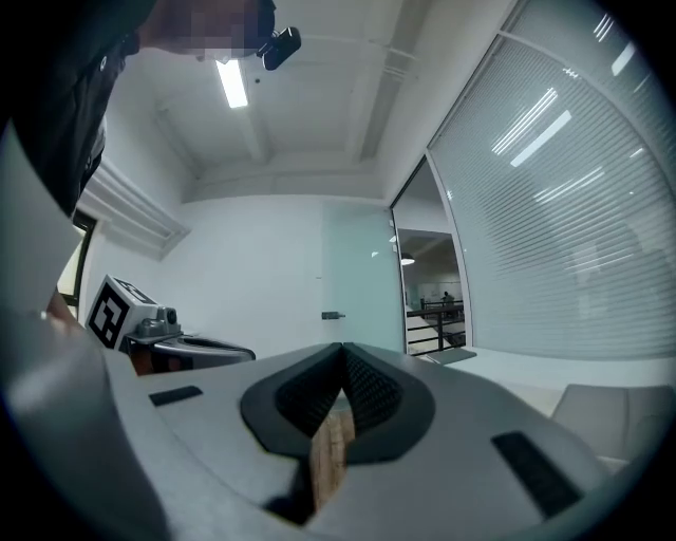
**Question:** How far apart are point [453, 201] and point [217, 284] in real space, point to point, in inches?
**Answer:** About 90.3 inches

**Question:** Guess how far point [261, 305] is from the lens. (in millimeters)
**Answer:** About 1491 millimeters

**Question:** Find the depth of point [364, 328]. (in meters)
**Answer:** About 1.511 meters

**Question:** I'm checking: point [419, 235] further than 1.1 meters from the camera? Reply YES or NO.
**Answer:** YES

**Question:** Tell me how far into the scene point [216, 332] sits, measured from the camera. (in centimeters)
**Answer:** About 138.1 centimeters

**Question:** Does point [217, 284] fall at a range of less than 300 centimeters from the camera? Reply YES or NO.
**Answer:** YES

